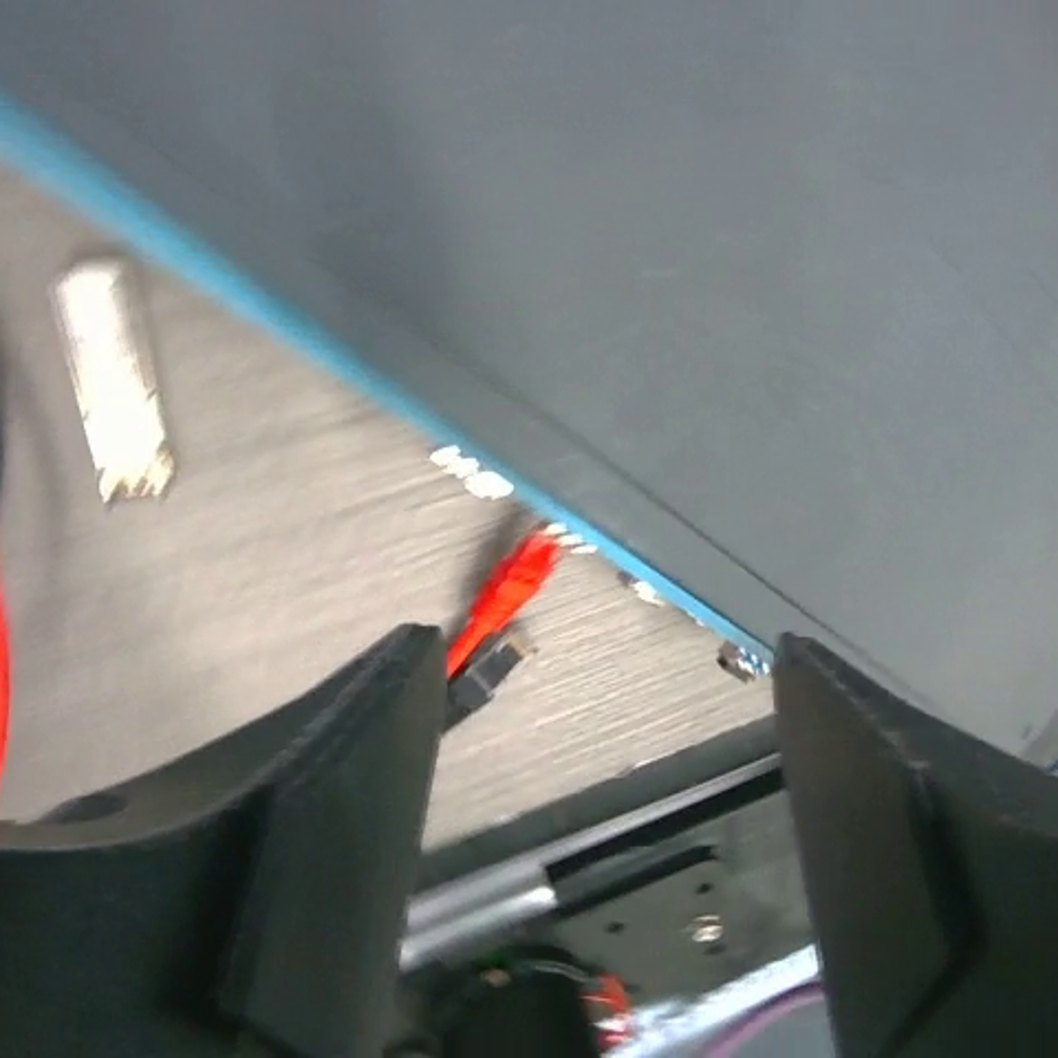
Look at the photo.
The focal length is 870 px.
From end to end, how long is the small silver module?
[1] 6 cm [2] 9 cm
[1]
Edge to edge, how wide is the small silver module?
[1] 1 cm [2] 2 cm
[2]
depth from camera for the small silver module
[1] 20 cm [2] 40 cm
[1]
